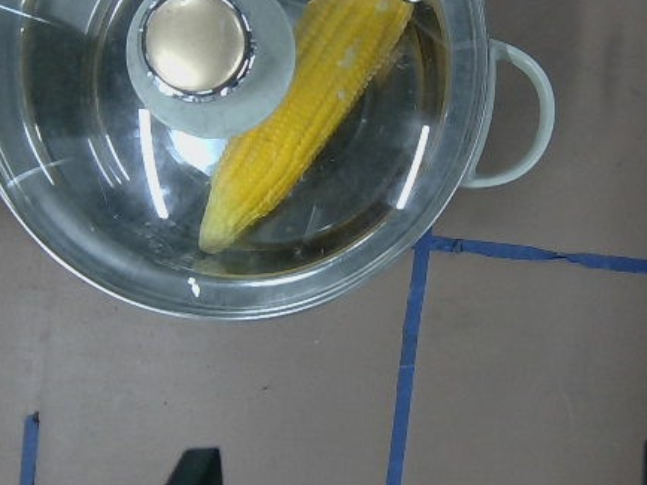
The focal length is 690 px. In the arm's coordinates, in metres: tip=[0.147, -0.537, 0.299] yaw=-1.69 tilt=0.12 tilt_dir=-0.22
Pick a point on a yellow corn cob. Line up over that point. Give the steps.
Yellow corn cob: at (355, 18)
Going straight down, the gripper lands at: (392, 300)
Gap right in the image ≈ -0.018 m
Gap up in the image ≈ 0.159 m
Image right, in the arm's axes = (cos(yaw), sin(yaw)) = (cos(-1.69), sin(-1.69)) = (-0.119, -0.993)
Image up, in the arm's axes = (-sin(yaw), cos(yaw)) = (0.993, -0.119)
Move = gap right * image right + gap up * image up = -0.018 * (-0.119, -0.993) + 0.159 * (0.993, -0.119) = (0.160, -0.001) m
New position = tip + move = (0.147, -0.537) + (0.160, -0.001) = (0.307, -0.538) m
Distance to move = sqrt(0.160^2 + (-0.001)^2) = 0.160 m
Lined up to begin with (within 0.02 m)? 0.160 >= 0.02, so no
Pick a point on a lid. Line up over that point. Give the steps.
Lid: at (181, 115)
Going straight down, the gripper lands at: (392, 300)
Gap right in the image ≈ -0.089 m
Gap up in the image ≈ 0.099 m
Image right, in the arm's axes = (cos(yaw), sin(yaw)) = (cos(-1.69), sin(-1.69)) = (-0.119, -0.993)
Image up, in the arm's axes = (-sin(yaw), cos(yaw)) = (0.993, -0.119)
Move = gap right * image right + gap up * image up = -0.089 * (-0.119, -0.993) + 0.099 * (0.993, -0.119) = (0.109, 0.077) m
New position = tip + move = (0.147, -0.537) + (0.109, 0.077) = (0.256, -0.460) m
Distance to move = sqrt(0.109^2 + 0.077^2) = 0.133 m
Lined up to begin with (within 0.02 m)? 0.133 >= 0.02, so no
